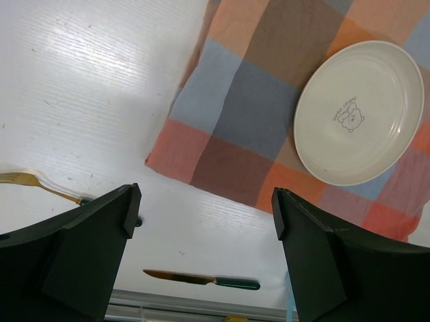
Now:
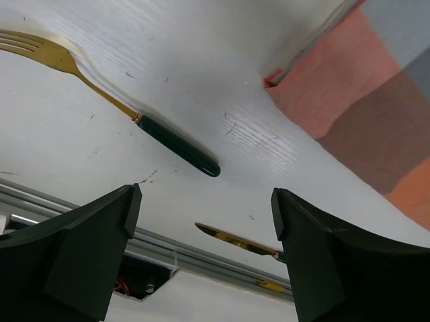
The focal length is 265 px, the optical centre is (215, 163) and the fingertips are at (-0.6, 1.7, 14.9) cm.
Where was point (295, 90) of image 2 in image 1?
[161, 160]
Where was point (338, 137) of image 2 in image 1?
[202, 178]
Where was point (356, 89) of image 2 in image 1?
[195, 151]
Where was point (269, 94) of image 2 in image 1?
[148, 166]
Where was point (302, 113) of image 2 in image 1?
[173, 171]
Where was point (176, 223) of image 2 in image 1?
[130, 275]
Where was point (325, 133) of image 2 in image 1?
[191, 179]
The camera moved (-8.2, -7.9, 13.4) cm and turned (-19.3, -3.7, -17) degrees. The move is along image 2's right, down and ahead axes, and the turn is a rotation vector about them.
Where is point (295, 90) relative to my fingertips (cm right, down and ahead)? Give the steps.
In image 1: (161, 160)
Lens distortion: small
With the camera's turn undone = (161, 160) rotated by (19.3, 3.7, 17) degrees = (192, 54)
Parallax in x = 192 − 295 = -103 px
Pixels from centre = 192 − 215 = -23 px
Depth = (focal length × move right − pixels from centre × move ahead) / parallax = (265 × (-8.2) − (-23) × 13.4) / (-103) = (-2173 − (-308.2)) / (-103) = -1864.8 / (-103) = 18.1 cm
Right of the camera = (x − centre x) × depth / focal length = (295 − 215) × 18.1 / 265 = 5.5 cm
Down from the camera = (y − centre y) × depth / focal length = (90 − 163) × 18.1 / 265 = -5.0 cm
From the fingertips = (right, down, depth) − fingertips = (5.5, -5.0, 18.1) − (-0.6, 1.7, 14.9) = (6.1, -6.7, 3.2) cm
If I closed now, would that point be between the fingertips? no
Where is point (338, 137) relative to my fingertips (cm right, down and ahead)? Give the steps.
In image 1: (202, 178)
Lens distortion: small
With the camera's turn undone = (202, 178) rotated by (19.3, 3.7, 17) degrees = (229, 86)
Parallax in x = 229 − 338 = -109 px
Pixels from centre = 229 − 215 = 14 px
Depth = (focal length × move right − pixels from centre × move ahead) / parallax = (265 × (-8.2) − 14 × 13.4) / (-109) = (-2173 − 187.6) / (-109) = -2360.6 / (-109) = 21.7 cm
Right of the camera = (x − centre x) × depth / focal length = (338 − 215) × 21.7 / 265 = 10.1 cm
Down from the camera = (y − centre y) × depth / focal length = (137 − 163) × 21.7 / 265 = -2.1 cm
From the fingertips = (right, down, depth) − fingertips = (10.1, -2.1, 21.7) − (-0.6, 1.7, 14.9) = (10.7, -3.8, 6.8) cm
If I closed now, would that point be between the fingertips? no
